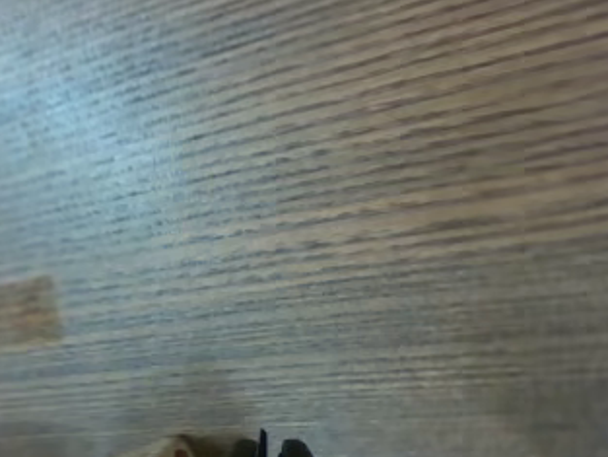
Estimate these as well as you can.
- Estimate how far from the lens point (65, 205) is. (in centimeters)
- 15.5 centimeters
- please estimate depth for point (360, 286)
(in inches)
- 5.4 inches
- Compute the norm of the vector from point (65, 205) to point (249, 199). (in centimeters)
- 5.0 centimeters
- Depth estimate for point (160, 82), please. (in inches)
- 5.6 inches
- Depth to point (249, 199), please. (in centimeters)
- 14.0 centimeters
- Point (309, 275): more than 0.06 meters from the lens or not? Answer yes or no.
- yes
